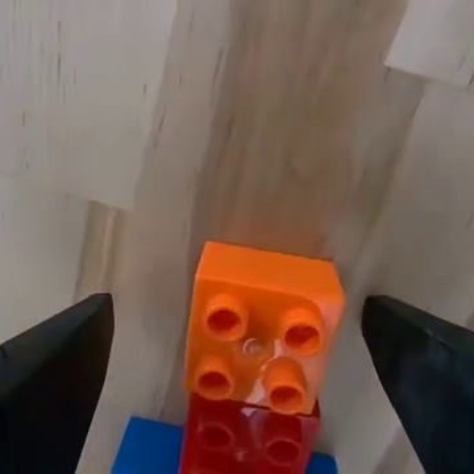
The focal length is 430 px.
To reach the blue brick located at [145, 449], the red brick located at [252, 435] would have to move horizontally in the image, toward the left.
The orange short brick located at [263, 323], when compared with the blue brick located at [145, 449] in the photo, sits on the right.
Sliding the blue brick located at [145, 449] over to the orange short brick located at [263, 323] would move it in the image in this vertical direction: up.
